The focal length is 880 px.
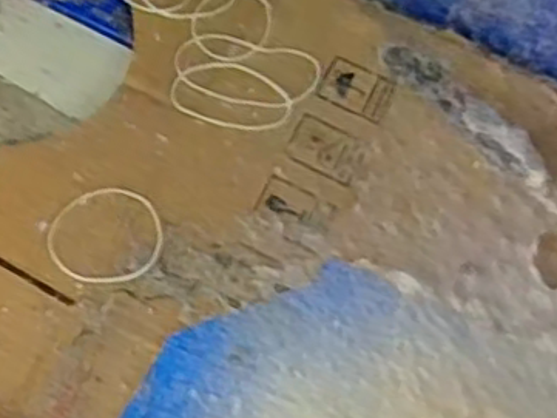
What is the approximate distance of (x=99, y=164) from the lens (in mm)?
462

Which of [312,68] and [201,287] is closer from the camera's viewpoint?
[201,287]

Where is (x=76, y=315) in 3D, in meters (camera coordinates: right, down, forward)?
(-0.099, 0.053, 0.421)

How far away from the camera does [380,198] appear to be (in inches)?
19.07

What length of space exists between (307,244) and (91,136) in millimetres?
129

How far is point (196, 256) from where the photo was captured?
444 millimetres

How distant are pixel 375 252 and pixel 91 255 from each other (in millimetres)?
146

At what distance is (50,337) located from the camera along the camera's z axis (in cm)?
41.4

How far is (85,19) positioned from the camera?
0.506 m

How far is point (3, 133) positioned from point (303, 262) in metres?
0.177

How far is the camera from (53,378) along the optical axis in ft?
1.330

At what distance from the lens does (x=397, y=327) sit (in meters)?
0.450

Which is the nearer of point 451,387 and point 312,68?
point 451,387

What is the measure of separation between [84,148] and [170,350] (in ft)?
0.405

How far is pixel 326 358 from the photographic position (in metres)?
0.432

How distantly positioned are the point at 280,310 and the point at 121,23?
0.640 ft

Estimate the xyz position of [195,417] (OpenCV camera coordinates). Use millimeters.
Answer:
(-39, 96, 407)

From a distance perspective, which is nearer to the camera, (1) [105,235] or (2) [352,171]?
(1) [105,235]

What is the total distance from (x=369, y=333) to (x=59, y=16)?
9.91 inches

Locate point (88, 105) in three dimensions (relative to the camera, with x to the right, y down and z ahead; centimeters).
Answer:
(-10.6, -5.8, 48.0)

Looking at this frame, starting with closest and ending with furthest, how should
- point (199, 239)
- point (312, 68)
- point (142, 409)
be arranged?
point (142, 409) → point (199, 239) → point (312, 68)

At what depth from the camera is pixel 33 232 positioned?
434 millimetres

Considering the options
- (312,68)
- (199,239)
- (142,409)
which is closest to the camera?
(142,409)
